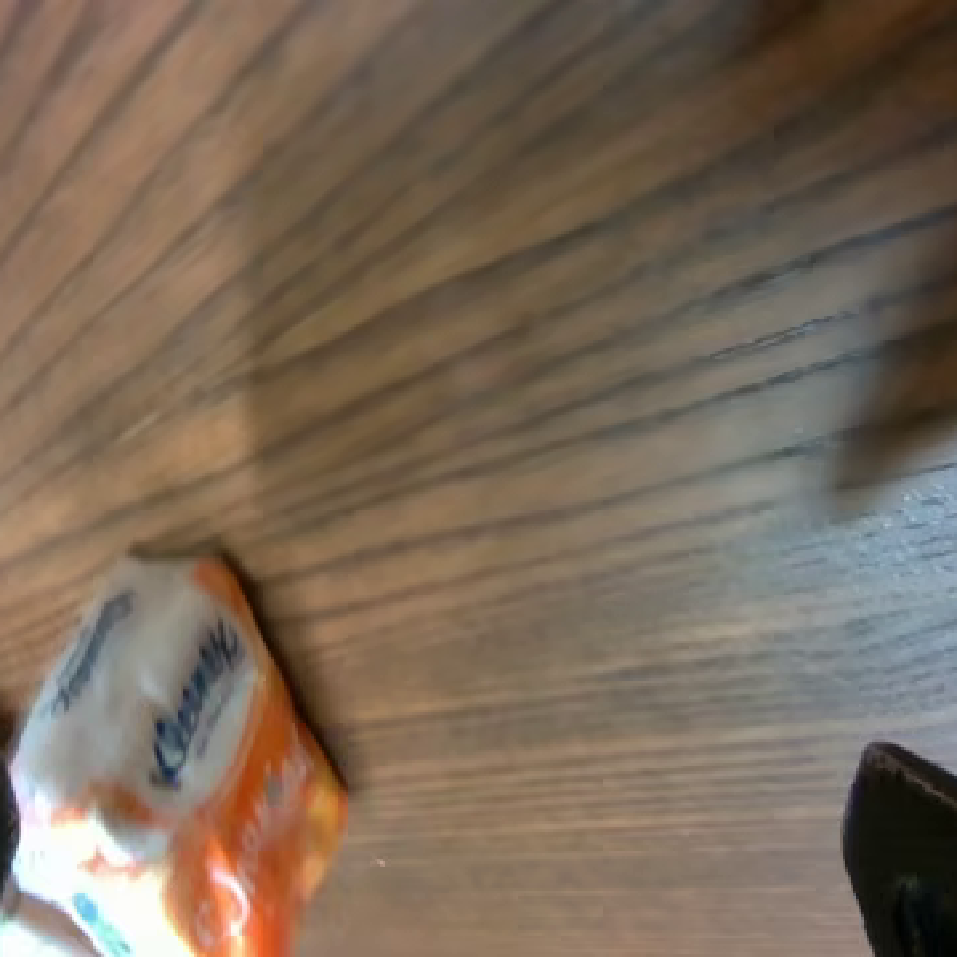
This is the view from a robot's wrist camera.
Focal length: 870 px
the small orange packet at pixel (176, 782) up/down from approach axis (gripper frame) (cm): down 3
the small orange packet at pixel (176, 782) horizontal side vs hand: left
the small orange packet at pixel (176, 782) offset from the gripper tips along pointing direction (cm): 3
